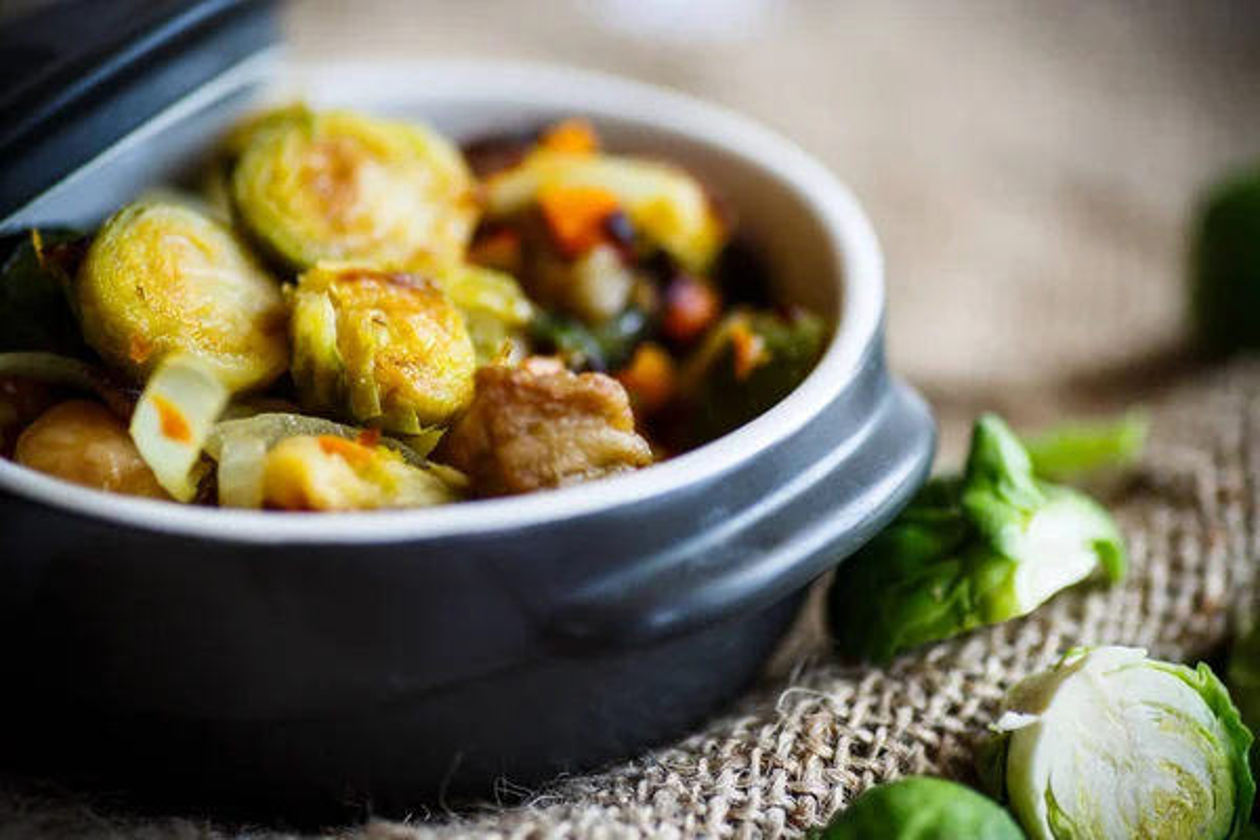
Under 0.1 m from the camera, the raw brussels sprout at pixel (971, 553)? No.
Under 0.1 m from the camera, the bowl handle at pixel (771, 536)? No.
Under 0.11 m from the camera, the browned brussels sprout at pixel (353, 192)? No.
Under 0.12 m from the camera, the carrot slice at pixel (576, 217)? No.
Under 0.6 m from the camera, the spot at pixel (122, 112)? Yes.
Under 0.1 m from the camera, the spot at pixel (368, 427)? No.
